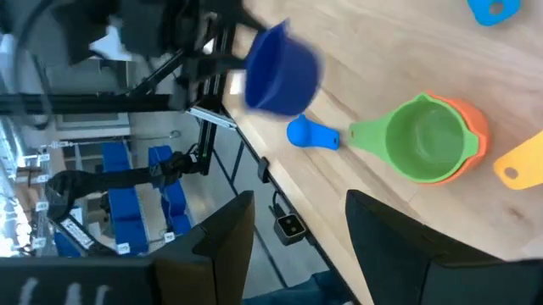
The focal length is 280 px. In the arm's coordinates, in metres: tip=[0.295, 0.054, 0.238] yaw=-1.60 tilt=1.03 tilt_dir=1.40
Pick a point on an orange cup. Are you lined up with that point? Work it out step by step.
Orange cup: pixel (475, 127)
Going straight down, the gripper lands at: (514, 146)
Offset right in the image ≈ -0.022 m
Offset up in the image ≈ 0.012 m
Image right, in the arm's axes = (cos(yaw), sin(yaw)) = (cos(-1.60), sin(-1.60)) = (-0.029, -1.000)
Image up, in the arm's axes = (-sin(yaw), cos(yaw)) = (1.000, -0.029)
Move = offset right · image right + offset up · image up = -0.022 · (-0.029, -1.000) + 0.012 · (1.000, -0.029) = (0.013, 0.022) m
Goal = tip + move = (0.295, 0.054) + (0.013, 0.022) = (0.308, 0.076) m
Distance to move = √(0.013² + 0.022²) = 0.026 m
Lined up (within 0.02 m)? 0.026 ≥ 0.02, so no
